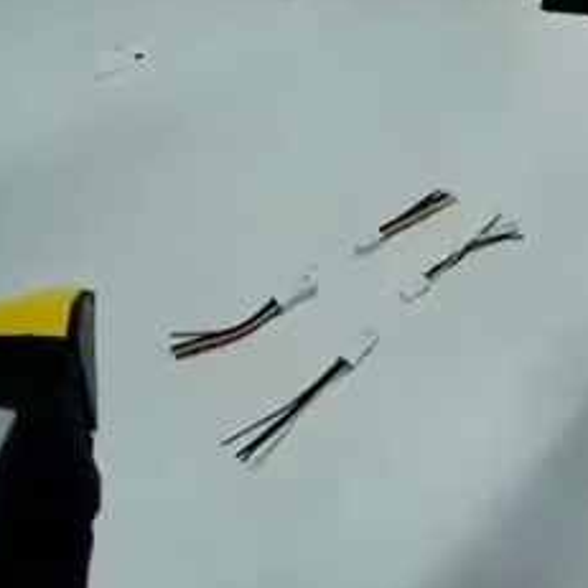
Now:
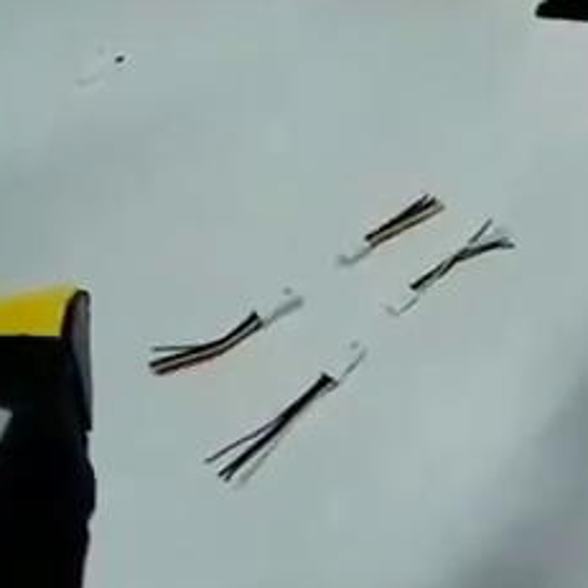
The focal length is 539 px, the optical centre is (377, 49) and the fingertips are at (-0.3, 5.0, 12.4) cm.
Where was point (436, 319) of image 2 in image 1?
[448, 307]
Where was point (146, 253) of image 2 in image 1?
[162, 245]
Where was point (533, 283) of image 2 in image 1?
[543, 275]
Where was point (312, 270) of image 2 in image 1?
[329, 258]
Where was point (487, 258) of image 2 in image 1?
[497, 248]
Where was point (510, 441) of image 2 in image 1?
[519, 427]
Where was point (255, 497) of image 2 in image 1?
[270, 481]
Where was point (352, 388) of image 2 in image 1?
[367, 373]
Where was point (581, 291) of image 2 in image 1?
out of view
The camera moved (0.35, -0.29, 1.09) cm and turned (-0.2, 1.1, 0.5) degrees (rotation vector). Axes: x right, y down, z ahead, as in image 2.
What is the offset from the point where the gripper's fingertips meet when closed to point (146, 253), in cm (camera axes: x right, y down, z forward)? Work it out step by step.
In image 1: (162, 245)
Lens distortion: too large to triangulate
Estimated depth ≈ 30.1 cm
Right of the camera ≈ -14.6 cm
Down from the camera ≈ 12.9 cm
Offset = (right, down, depth) − fingertips = (-14.6, 12.9, 30.1) − (-0.3, 5.0, 12.4) = (-14.3, 7.9, 17.7) cm
Between the fingers? no
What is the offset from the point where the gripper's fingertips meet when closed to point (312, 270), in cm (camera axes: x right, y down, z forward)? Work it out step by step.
In image 1: (329, 258)
Lens distortion: too large to triangulate
Estimated depth ≈ 29.8 cm
Right of the camera ≈ -3.8 cm
Down from the camera ≈ 13.1 cm
Offset = (right, down, depth) − fingertips = (-3.8, 13.1, 29.8) − (-0.3, 5.0, 12.4) = (-3.5, 8.1, 17.4) cm
Between the fingers? no
